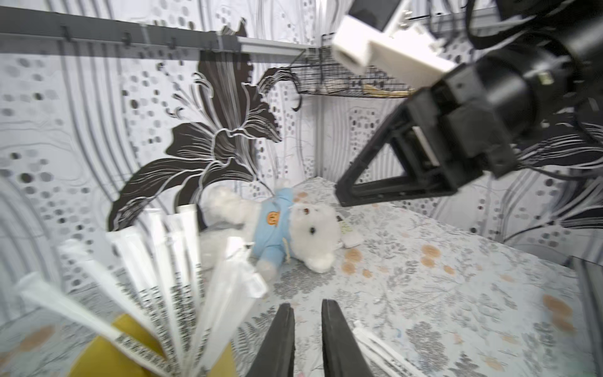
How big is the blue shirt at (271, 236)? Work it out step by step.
True size ≈ 15.1 cm
Opposite edges: (270, 261), (275, 192)
Size in the image = √((275 - 270)² + (261 - 192)²) = 69 px
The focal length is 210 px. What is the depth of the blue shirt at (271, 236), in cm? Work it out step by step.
Distance = focal length × true size / size in the image = 210 × 15.1 / 69 = 46.0 cm
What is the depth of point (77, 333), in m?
0.344
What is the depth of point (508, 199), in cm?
52.5
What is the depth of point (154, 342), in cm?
21.2
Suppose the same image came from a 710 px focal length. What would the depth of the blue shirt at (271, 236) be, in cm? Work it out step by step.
Distance = focal length × true size / size in the image = 710 × 15.1 / 69 = 155.4 cm
